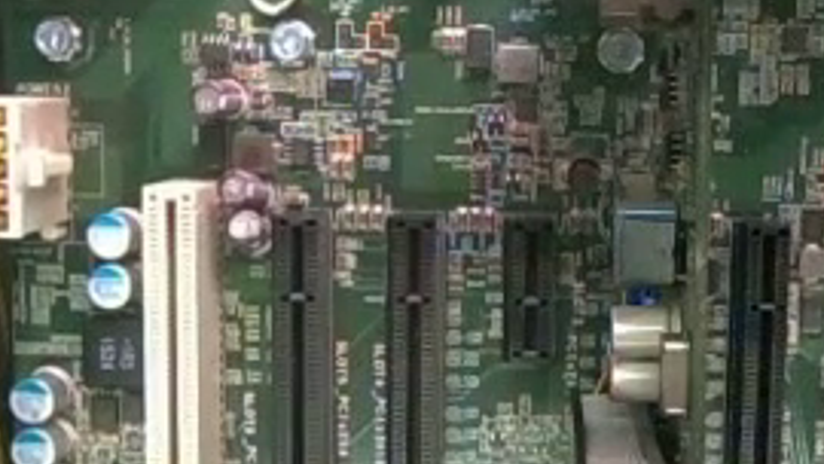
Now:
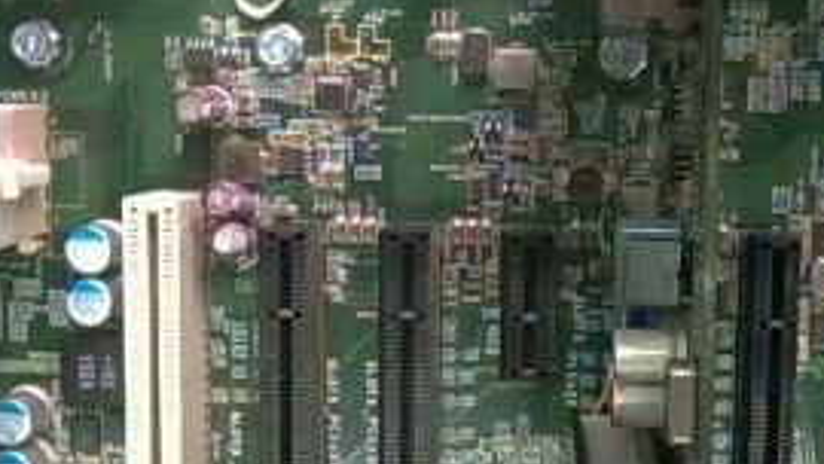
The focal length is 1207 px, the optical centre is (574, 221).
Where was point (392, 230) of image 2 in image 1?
[399, 217]
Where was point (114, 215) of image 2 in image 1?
[134, 203]
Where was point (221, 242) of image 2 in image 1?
[236, 229]
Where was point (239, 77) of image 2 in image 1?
[253, 71]
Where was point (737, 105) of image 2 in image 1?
[729, 98]
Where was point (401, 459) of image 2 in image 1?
[407, 437]
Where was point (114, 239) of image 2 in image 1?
[133, 226]
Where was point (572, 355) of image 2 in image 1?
[572, 338]
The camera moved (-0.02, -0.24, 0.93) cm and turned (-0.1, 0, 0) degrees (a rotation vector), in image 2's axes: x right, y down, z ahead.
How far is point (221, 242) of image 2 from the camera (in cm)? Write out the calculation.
Match in image 1: (236, 229)
Lens distortion: small
With the camera's turn undone = (236, 229) rotated by (0.1, 0, 0) degrees = (236, 227)
Shift in x = 236 - 221 = 15 px
Pixels from centre = 236 - 574 = -338 px
Depth = (focal length · move right - pixels from centre · move ahead) / shift = (1207 · (-0.02) - (-338) · 0.93) / 15 = (-24.14 - (-314.34)) / 15 = 290.2 / 15 = 19.3 cm
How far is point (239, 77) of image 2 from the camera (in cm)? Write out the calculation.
Match in image 1: (253, 71)
Lens distortion: small
With the camera's turn undone = (253, 71) rotated by (0.1, 0, 0) degrees = (253, 69)
Shift in x = 253 - 239 = 14 px
Pixels from centre = 253 - 574 = -321 px
Depth = (focal length · move right - pixels from centre · move ahead) / shift = (1207 · (-0.02) - (-321) · 0.93) / 14 = (-24.14 - (-298.53)) / 14 = 274.39 / 14 = 19.6 cm
